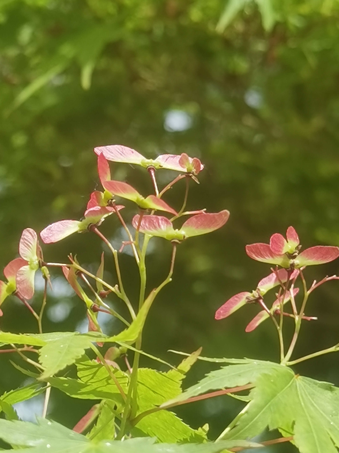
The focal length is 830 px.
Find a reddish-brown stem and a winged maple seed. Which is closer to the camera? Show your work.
Reddish-brown stem: pixel (190, 401), depth ≈ 21.6 cm
Winged maple seed: pixel (155, 163), depth ≈ 24.6 cm
Compare the depths: 21.6 < 24.6
Closer: reddish-brown stem
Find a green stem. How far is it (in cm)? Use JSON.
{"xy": [138, 343], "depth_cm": 22.3}
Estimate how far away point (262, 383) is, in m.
0.218
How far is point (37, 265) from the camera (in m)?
0.235
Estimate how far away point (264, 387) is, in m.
0.217
